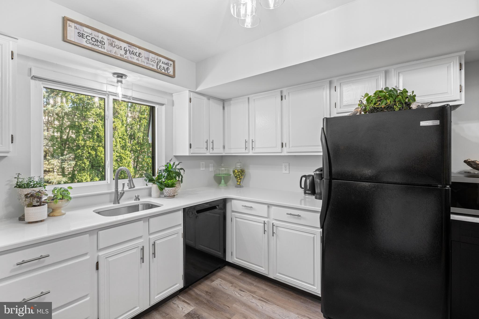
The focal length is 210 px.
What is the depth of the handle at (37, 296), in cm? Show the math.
Edge pixels: (21, 301), (50, 291)
Real size: about 17.0 cm
Size in pixels = sqrt((50 - 21)^2 + (301 - 291)^2) = 31 px
Distance from the camera = focal length * real size / size in pixels = 210 * 17.0 / 31 = 115.2 cm
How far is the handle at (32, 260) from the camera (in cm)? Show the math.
Edge pixels: (15, 264), (49, 254)
Real size: about 19.5 cm
Size in pixels = sqrt((49 - 15)^2 + (264 - 254)^2) = 35 px
Distance from the camera = focal length * real size / size in pixels = 210 * 19.5 / 35 = 117.0 cm
